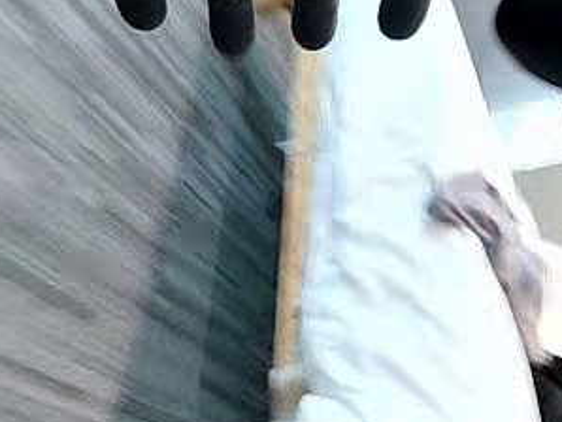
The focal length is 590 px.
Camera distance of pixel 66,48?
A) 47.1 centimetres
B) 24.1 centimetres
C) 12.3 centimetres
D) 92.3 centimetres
D

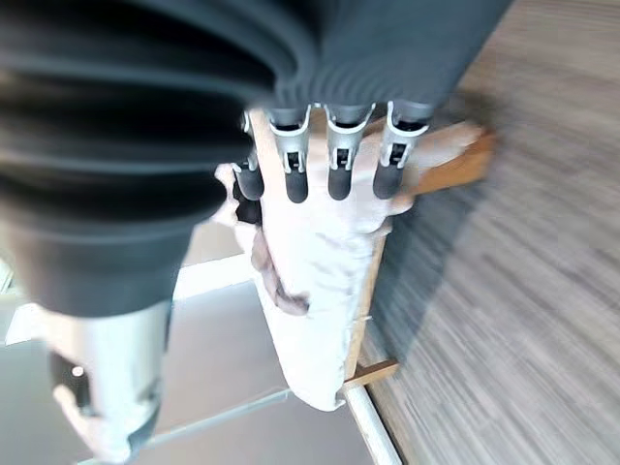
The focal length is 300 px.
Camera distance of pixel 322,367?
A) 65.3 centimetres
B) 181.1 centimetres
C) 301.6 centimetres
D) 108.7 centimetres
D

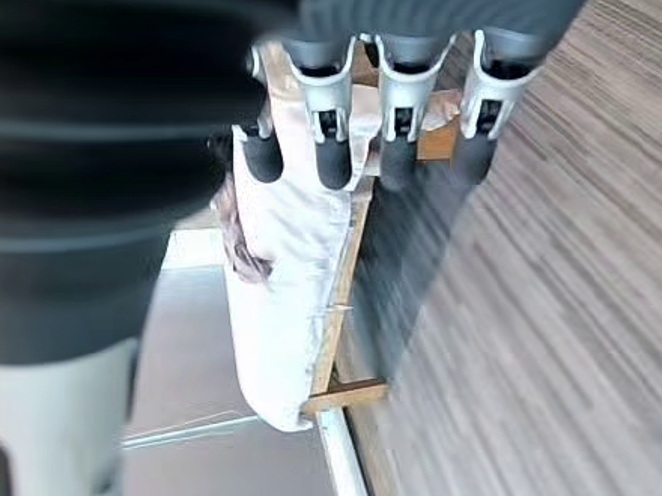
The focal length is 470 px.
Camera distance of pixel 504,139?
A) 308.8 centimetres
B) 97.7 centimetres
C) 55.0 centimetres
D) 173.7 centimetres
B

